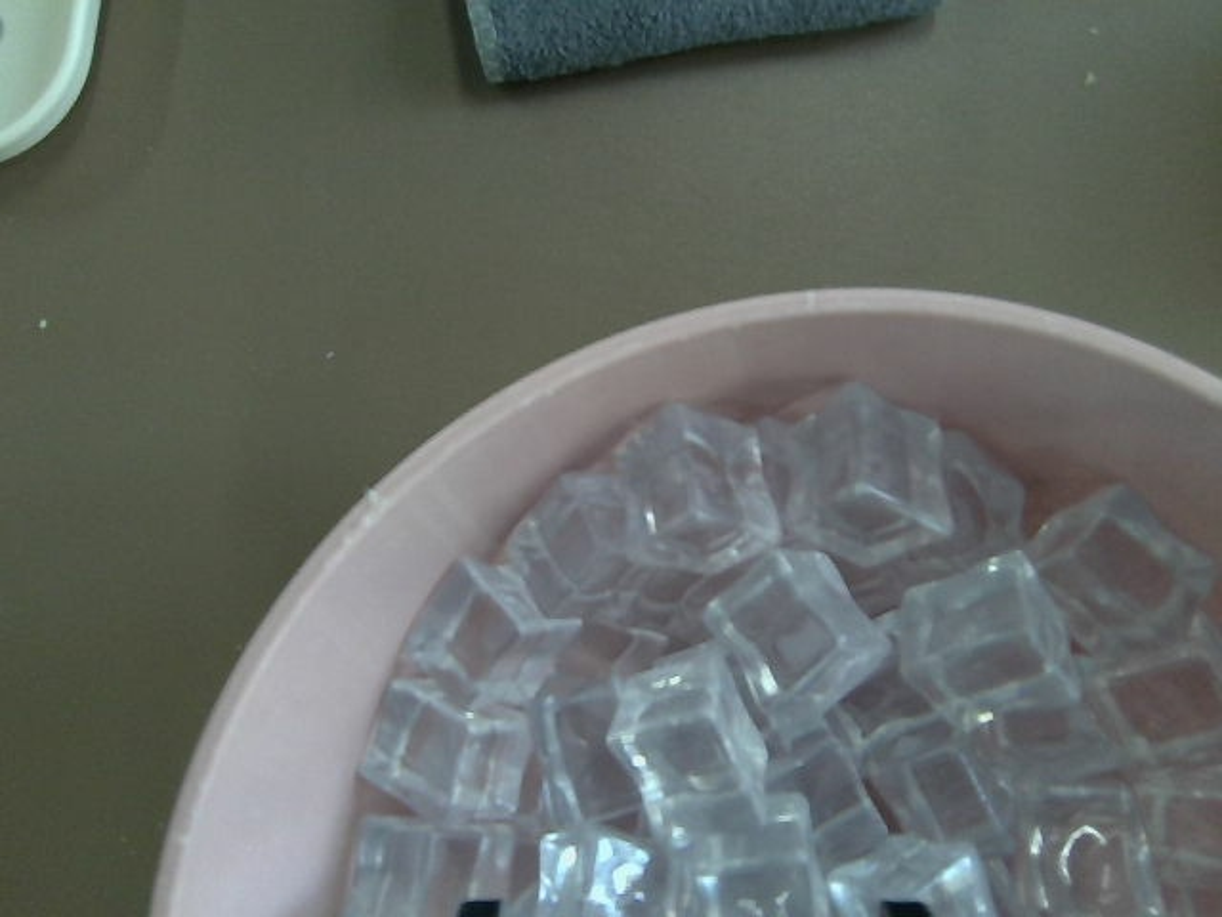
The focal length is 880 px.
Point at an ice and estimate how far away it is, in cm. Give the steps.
Location: (909, 870)
Edges: (829, 875), (986, 875)
Size in the image = 986 - 829 = 157 px
True size: about 2.7 cm
Distance from the camera = focal length * true size / size in the image = 880 * 2.7 / 157 = 15.1 cm
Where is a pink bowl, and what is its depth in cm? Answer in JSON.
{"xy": [1075, 402], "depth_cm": 13.6}
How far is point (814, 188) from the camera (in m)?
0.229
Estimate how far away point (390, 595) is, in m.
0.146
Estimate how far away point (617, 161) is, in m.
0.230
